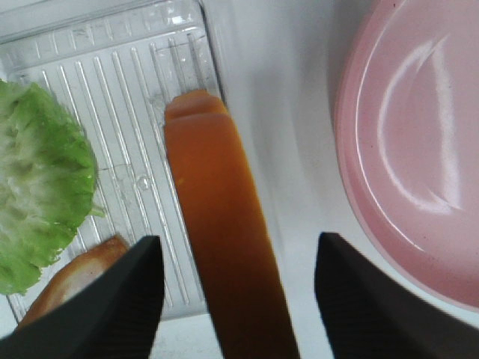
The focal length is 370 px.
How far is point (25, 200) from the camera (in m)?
0.205
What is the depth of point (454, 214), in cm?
21.3
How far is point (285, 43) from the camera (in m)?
0.204
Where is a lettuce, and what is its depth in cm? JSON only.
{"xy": [47, 160], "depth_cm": 21.2}
